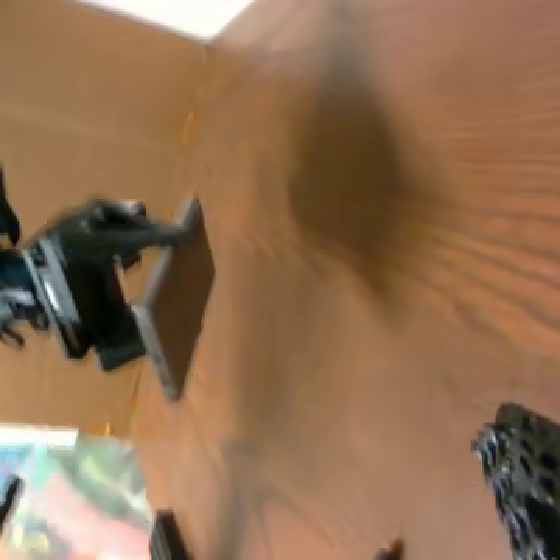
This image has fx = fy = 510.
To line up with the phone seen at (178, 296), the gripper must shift left.
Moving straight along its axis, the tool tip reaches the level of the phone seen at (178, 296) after 0.224 m.
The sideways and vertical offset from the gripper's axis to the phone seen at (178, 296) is 0.027 m left and 0.077 m down.
